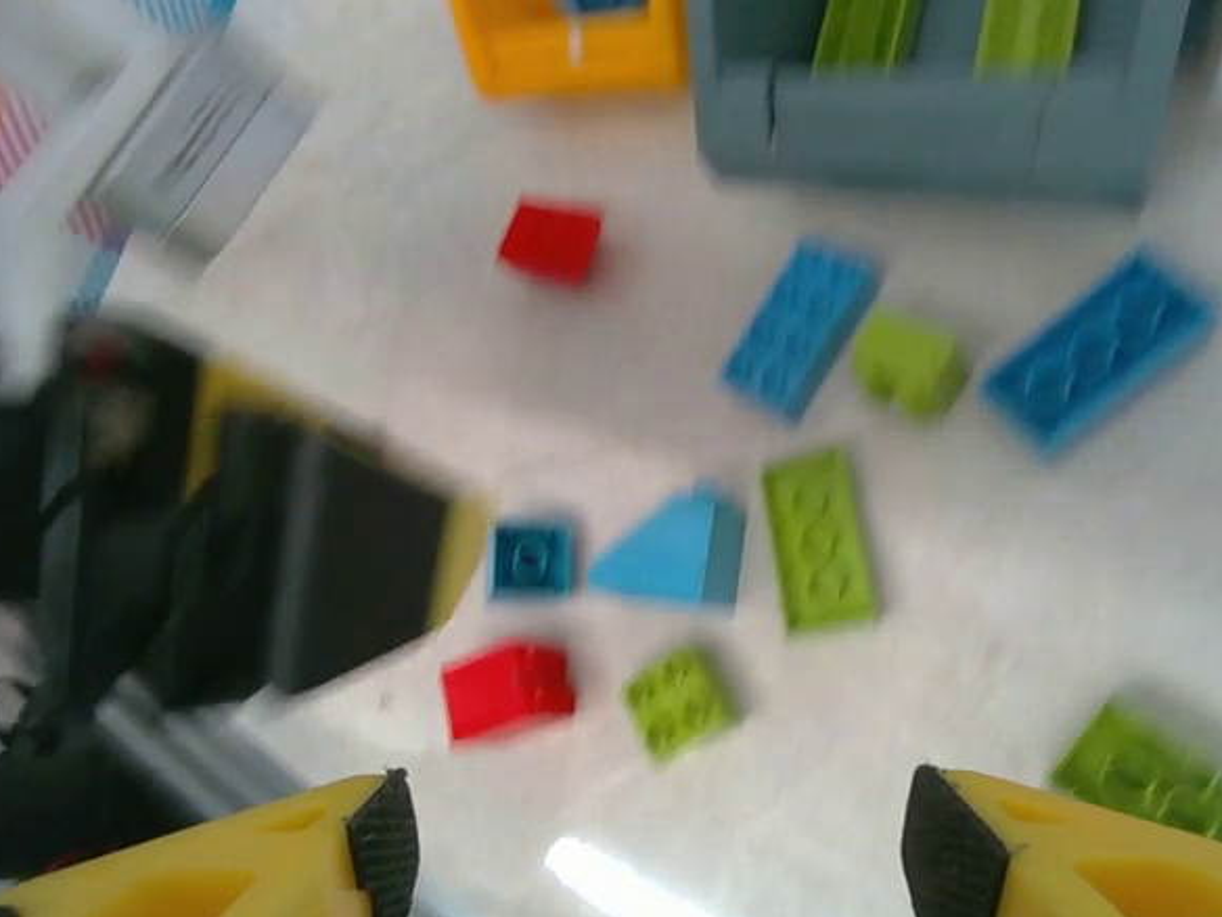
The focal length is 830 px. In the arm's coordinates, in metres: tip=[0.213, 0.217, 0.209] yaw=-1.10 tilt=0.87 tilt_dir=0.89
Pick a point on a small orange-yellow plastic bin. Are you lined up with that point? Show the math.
Small orange-yellow plastic bin: pixel (526, 47)
Where the gripper would land, going straight down: (934, 784)
Offset right in the picture ≈ -0.136 m
Offset up in the picture ≈ 0.326 m
Picture right, in the arm's axes = (cos(yaw), sin(yaw)) = (cos(-1.10), sin(-1.10)) = (0.454, -0.891)
Picture up, in the arm's axes = (-sin(yaw), cos(yaw)) = (0.891, 0.454)
Move = offset right × picture right + offset up × picture up = -0.136 × (0.454, -0.891) + 0.326 × (0.891, 0.454) = (0.229, 0.269) m
Goal = tip + move = (0.213, 0.217) + (0.229, 0.269) = (0.442, 0.486) m
Distance to move = √(0.229² + 0.269²) = 0.353 m
Lined up (within 0.02 m)? 0.353 ≥ 0.02, so no
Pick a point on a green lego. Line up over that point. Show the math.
Green lego: pixel (825, 570)
Where the gripper would land, going straight down: (934, 784)
Offset right in the picture ≈ -0.026 m
Offset up in the picture ≈ 0.072 m
Picture right, in the arm's axes = (cos(yaw), sin(yaw)) = (cos(-1.10), sin(-1.10)) = (0.454, -0.891)
Picture up, in the arm's axes = (-sin(yaw), cos(yaw)) = (0.891, 0.454)
Move = offset right × picture right + offset up × picture up = -0.026 × (0.454, -0.891) + 0.072 × (0.891, 0.454) = (0.052, 0.056) m
Goal = tip + move = (0.213, 0.217) + (0.052, 0.056) = (0.265, 0.273) m
Distance to move = √(0.052² + 0.056²) = 0.076 m
Already lined up (within 0.02 m)? 0.076 ≥ 0.02, so no
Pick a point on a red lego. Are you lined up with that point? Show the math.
Red lego: pixel (513, 685)
Where the gripper would land, going straight down: (934, 784)
Offset right in the picture ≈ -0.143 m
Offset up in the picture ≈ 0.037 m
Picture right, in the arm's axes = (cos(yaw), sin(yaw)) = (cos(-1.10), sin(-1.10)) = (0.454, -0.891)
Picture up, in the arm's axes = (-sin(yaw), cos(yaw)) = (0.891, 0.454)
Move = offset right × picture right + offset up × picture up = -0.143 × (0.454, -0.891) + 0.037 × (0.891, 0.454) = (-0.032, 0.144) m
Goal = tip + move = (0.213, 0.217) + (-0.032, 0.144) = (0.181, 0.361) m
Distance to move = √((-0.032)² + 0.144²) = 0.148 m
Lined up (within 0.02 m)? 0.148 ≥ 0.02, so no
